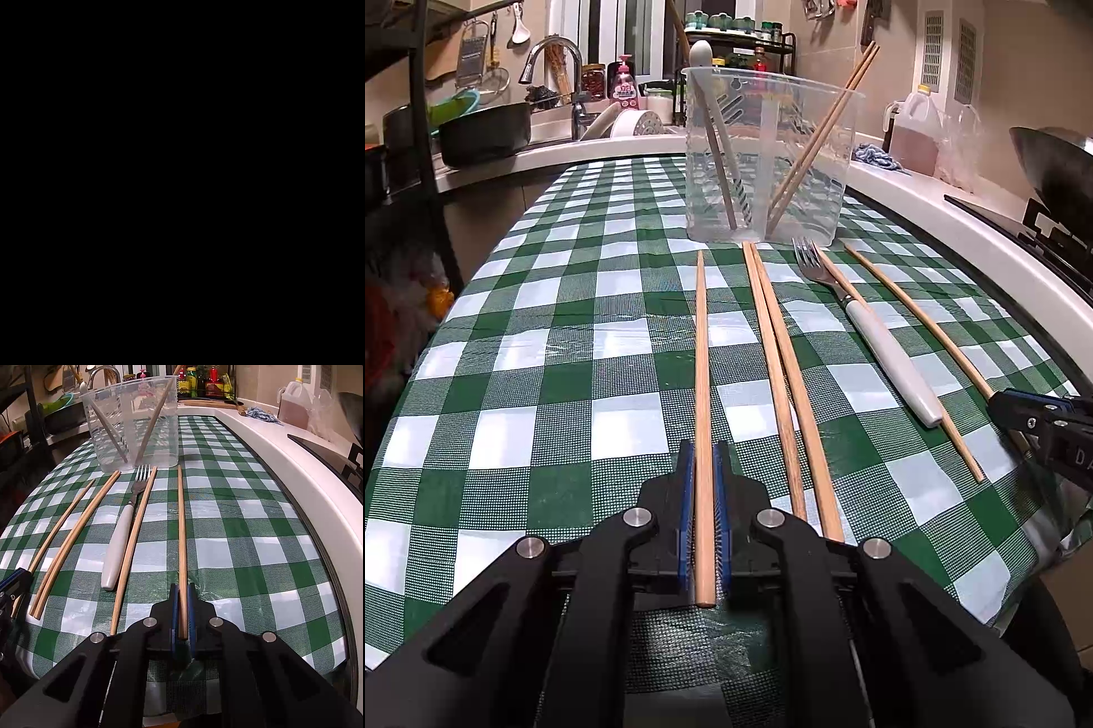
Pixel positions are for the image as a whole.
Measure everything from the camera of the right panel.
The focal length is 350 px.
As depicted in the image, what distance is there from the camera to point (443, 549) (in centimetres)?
8.1

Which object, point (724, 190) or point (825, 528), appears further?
point (724, 190)

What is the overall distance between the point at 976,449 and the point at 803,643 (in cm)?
15.1

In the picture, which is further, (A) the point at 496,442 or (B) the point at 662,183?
(B) the point at 662,183

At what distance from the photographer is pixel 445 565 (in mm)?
77

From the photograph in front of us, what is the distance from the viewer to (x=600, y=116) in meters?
0.696

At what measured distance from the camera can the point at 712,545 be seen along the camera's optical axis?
9.7cm

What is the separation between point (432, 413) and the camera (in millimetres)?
125

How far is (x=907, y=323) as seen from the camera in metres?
0.219

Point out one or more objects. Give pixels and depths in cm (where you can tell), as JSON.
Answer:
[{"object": "green checked tablecloth", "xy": [592, 393], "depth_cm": 15.0}, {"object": "clear plastic container", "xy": [771, 162]}, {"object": "dark pot", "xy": [485, 131], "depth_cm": 42.4}, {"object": "wok", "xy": [1084, 179]}, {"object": "wooden chopstick", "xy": [702, 347], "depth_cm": 17.5}, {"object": "white-handled fork", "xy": [894, 358], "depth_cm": 17.4}]

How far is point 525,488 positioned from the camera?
11.0cm

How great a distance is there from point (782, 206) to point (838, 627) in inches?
11.73

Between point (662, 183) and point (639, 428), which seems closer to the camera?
point (639, 428)

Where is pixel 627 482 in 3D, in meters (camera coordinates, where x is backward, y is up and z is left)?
(-0.119, -0.044, 0.037)

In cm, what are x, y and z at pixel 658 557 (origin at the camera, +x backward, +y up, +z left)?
(-6.8, -4.4, 1.5)

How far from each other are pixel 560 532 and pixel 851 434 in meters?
0.124

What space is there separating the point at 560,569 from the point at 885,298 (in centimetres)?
25.8

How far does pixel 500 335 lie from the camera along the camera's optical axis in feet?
0.569
